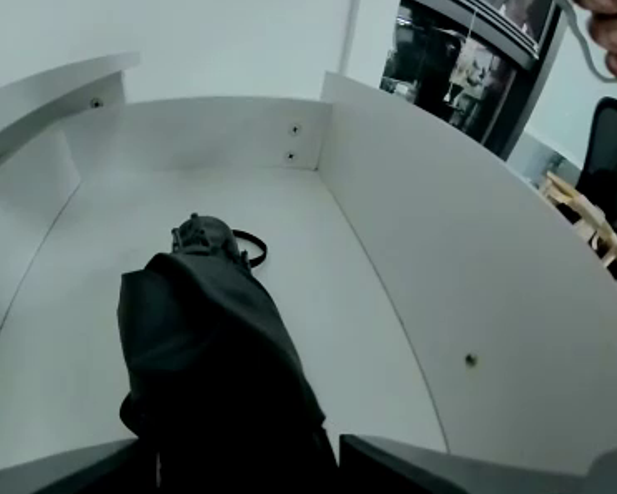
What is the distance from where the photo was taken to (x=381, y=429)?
0.365 feet

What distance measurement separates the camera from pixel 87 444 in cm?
6.4

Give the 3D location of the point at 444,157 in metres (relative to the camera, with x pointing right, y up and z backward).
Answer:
(0.077, 0.053, -0.143)

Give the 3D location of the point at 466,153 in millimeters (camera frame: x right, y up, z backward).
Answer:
(82, 51, -128)

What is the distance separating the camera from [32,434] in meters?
0.05

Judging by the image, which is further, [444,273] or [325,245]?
[325,245]

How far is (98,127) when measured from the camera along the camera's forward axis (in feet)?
0.68

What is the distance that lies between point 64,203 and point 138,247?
0.13 metres

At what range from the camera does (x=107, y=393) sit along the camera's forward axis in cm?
8.7

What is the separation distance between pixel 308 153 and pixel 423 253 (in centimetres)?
19.9

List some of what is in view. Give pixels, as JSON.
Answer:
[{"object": "umbrella", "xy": [212, 338]}]

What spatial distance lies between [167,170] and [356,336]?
0.863 feet

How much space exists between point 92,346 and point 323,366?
138mm

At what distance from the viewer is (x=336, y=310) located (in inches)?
6.51

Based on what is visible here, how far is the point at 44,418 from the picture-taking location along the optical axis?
6.4cm

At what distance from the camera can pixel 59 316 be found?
10.9 centimetres

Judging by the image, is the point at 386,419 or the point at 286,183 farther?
the point at 286,183

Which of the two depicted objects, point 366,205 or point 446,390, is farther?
point 366,205
